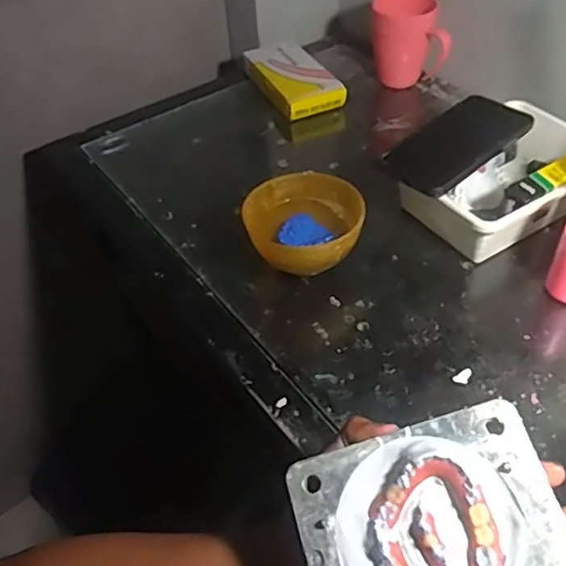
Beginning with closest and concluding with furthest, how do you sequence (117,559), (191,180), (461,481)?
1. (461,481)
2. (117,559)
3. (191,180)

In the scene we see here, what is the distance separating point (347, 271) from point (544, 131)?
270 mm

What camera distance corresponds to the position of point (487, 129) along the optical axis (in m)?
0.609

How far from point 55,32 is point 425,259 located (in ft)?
1.698

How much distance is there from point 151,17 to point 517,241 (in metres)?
0.555

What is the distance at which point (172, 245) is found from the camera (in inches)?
23.99

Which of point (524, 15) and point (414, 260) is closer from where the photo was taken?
point (414, 260)

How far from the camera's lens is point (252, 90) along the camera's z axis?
0.809 m

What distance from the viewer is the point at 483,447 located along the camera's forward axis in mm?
340

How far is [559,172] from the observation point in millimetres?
554

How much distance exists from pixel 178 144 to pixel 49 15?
0.207 meters

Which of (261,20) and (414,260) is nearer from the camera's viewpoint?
(414,260)

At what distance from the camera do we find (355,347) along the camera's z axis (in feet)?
1.685

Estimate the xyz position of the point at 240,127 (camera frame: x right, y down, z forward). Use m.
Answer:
(-0.051, -0.189, 0.739)

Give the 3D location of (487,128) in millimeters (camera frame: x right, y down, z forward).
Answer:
(205, -154, 609)

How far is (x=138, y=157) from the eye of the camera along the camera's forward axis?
2.369 ft

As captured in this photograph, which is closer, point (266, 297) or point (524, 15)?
point (266, 297)

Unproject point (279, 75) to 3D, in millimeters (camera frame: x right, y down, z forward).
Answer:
(-4, -266, 782)

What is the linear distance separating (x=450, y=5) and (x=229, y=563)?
2.277 ft

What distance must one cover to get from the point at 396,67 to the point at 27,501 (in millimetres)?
831

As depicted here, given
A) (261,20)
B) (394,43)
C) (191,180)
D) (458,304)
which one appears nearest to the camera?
(458,304)

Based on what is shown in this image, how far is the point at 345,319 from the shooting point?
0.536 metres

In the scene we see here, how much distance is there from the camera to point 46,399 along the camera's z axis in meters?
0.903
